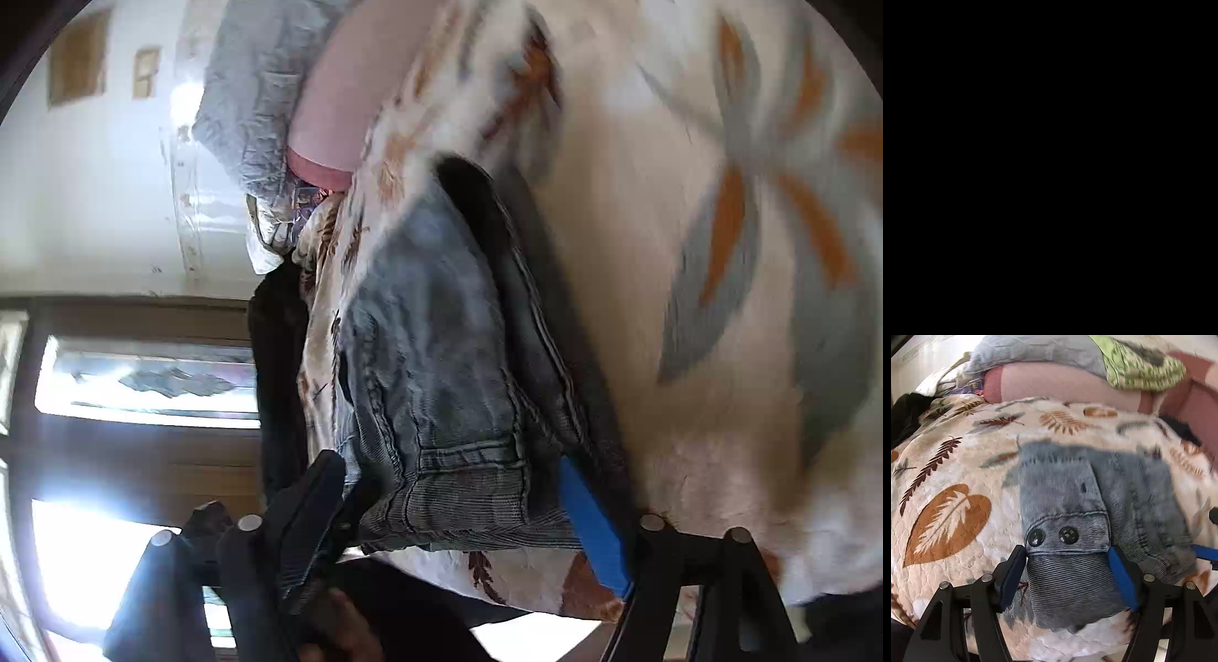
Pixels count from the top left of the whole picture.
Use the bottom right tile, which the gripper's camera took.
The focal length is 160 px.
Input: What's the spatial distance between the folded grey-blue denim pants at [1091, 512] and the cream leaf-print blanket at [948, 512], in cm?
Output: 18.5cm
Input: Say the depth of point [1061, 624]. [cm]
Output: 8.9cm
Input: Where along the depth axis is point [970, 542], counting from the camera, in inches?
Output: 6.1in
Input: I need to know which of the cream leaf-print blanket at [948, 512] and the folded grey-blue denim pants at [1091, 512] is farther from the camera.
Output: the cream leaf-print blanket
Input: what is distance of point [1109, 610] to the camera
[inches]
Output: 3.8in
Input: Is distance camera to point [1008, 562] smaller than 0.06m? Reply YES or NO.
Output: NO
